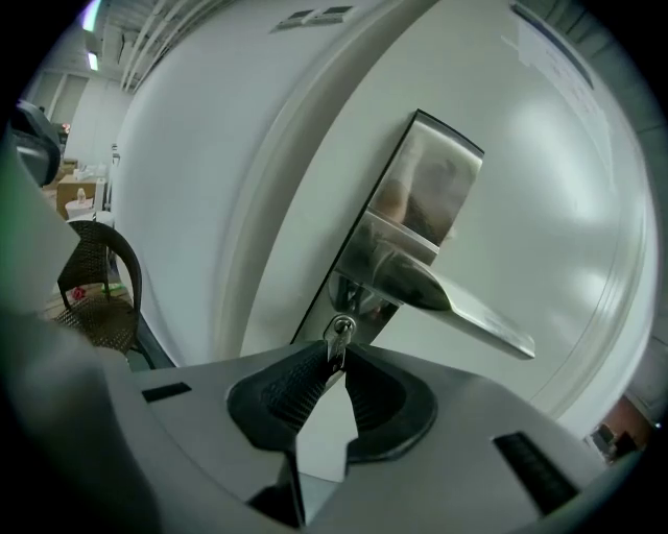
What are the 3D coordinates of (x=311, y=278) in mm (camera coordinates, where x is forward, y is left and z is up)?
(141, 23, -12)

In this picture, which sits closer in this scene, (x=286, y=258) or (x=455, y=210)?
(x=455, y=210)

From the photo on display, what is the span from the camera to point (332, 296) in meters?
0.13

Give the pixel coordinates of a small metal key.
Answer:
[337,335]

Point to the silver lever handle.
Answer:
[460, 304]

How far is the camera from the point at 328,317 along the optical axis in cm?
13.7

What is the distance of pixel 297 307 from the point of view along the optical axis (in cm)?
15.0

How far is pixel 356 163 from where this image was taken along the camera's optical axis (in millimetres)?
113

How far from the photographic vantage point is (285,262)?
143 millimetres

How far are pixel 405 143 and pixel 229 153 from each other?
0.960 ft

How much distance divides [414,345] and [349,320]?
7.5 centimetres

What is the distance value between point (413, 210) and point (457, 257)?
0.06m

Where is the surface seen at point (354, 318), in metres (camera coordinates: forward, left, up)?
(0.137, -0.016, -0.047)

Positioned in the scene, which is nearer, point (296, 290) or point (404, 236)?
point (404, 236)

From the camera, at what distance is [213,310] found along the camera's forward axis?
26.3 centimetres

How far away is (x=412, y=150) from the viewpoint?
0.10 m

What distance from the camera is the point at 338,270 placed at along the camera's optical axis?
126 millimetres

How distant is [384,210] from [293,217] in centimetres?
7.7

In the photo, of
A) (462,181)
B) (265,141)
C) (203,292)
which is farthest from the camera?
(203,292)
